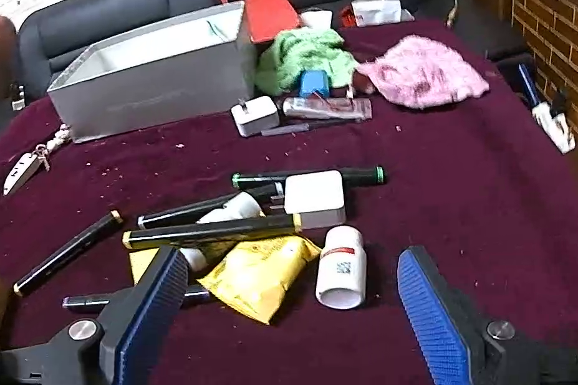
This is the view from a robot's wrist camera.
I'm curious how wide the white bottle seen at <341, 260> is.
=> 33 mm
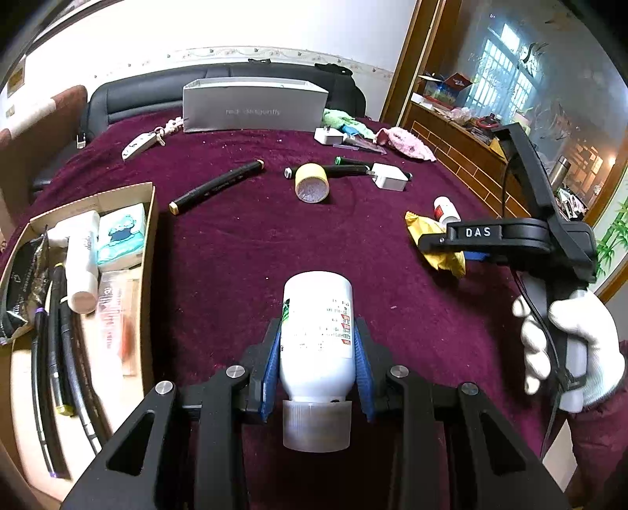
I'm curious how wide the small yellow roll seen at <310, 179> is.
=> 38 mm
